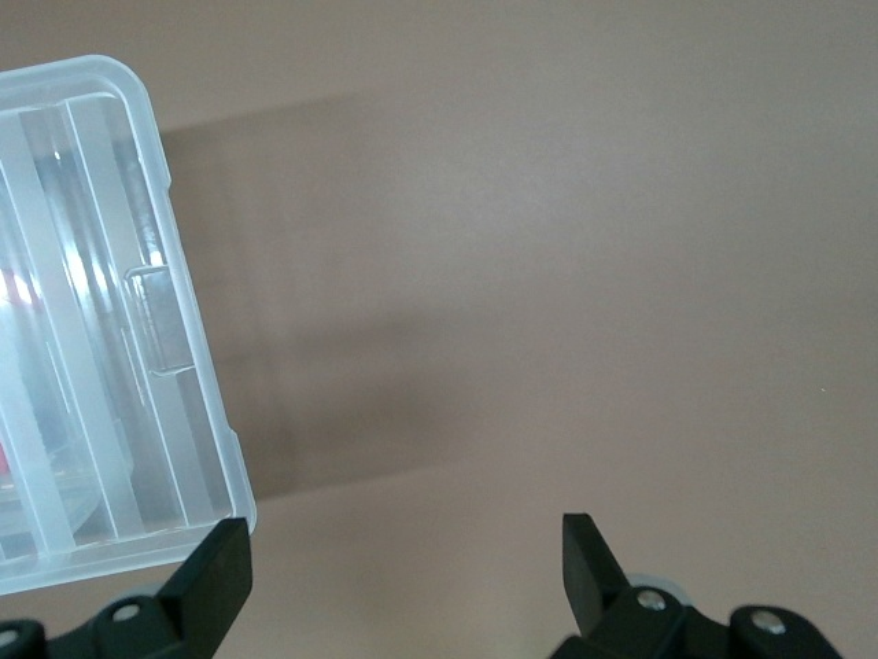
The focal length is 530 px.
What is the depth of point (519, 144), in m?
0.564
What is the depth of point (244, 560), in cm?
14.5
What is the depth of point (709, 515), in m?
0.623
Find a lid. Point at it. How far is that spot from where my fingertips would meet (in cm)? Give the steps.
Where the fingertips would meet: at (407, 525), depth ≈ 16.4 cm
Lid: at (96, 315), depth ≈ 46.3 cm
Ahead = object depth - fingertip depth = 46.3 - 16.4 = 29.9 cm
Right of the fingertips ≈ -29.3 cm
Down from the fingertips ≈ -7.4 cm
Total distance = √(ahead² + right² + down²) = √(29.9² + (-29.3)² + (-7.4)²) = 42.5 cm
